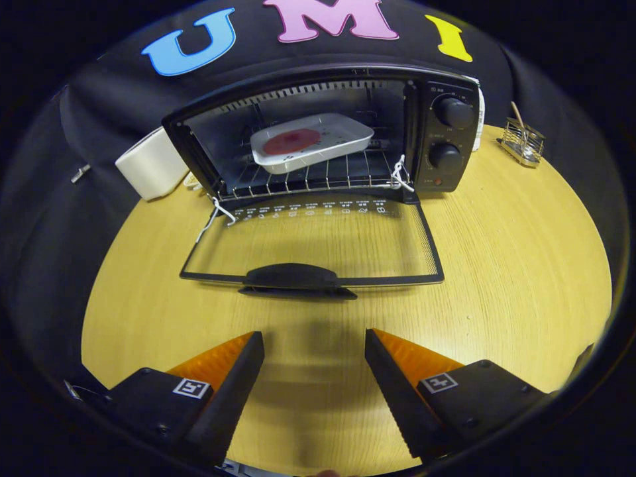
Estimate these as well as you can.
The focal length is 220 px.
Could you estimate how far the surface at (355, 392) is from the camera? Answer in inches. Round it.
5

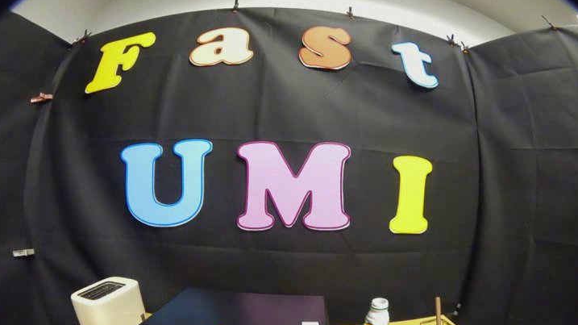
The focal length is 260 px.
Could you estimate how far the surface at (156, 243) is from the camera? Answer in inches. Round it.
29

